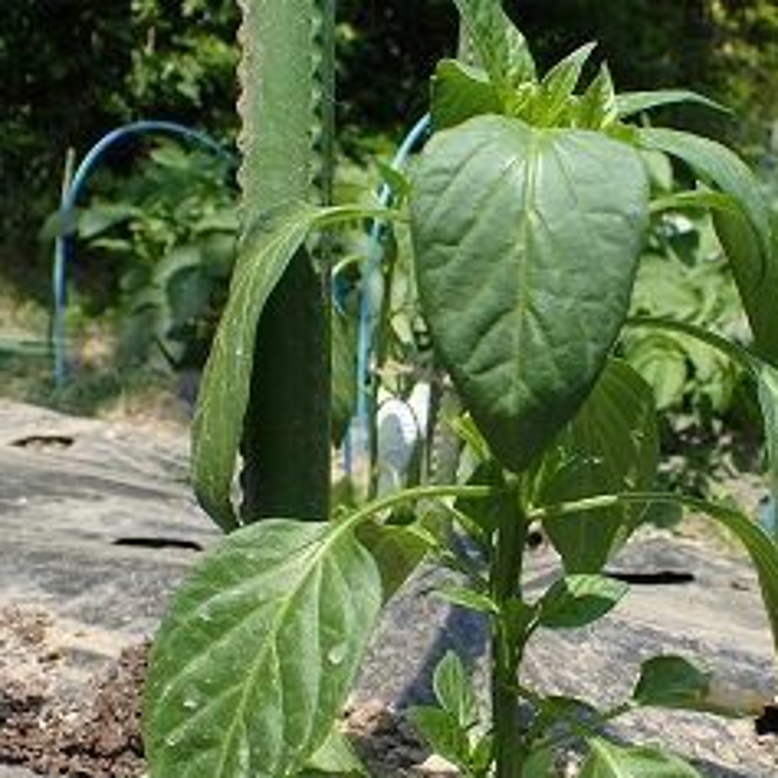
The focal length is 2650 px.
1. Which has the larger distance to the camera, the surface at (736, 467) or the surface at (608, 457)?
surface at (736, 467)
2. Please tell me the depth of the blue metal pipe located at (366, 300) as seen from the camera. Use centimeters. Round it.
147
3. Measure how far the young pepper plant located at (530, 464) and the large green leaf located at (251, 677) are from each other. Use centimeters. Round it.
9
